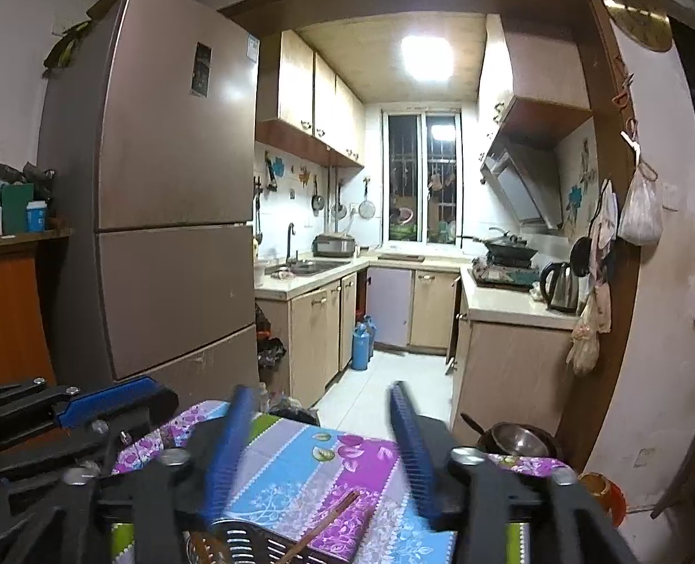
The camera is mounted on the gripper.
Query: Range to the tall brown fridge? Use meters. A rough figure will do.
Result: 0.7 meters
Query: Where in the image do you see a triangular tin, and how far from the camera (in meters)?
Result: I can't answer that: there isn't a triangular tin in the photo.
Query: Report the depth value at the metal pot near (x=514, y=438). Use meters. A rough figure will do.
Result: 1.2 meters
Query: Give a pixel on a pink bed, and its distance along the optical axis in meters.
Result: I can't find the pink bed in this picture.
